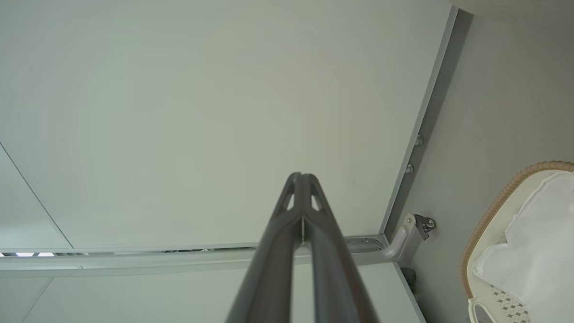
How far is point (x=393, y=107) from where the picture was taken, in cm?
65.6 cm

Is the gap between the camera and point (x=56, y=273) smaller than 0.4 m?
no

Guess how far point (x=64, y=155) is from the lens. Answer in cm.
65.7 cm

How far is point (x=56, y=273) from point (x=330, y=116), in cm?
100.9 cm

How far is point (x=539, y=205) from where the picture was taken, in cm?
33.0 cm

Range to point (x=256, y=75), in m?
0.596 m

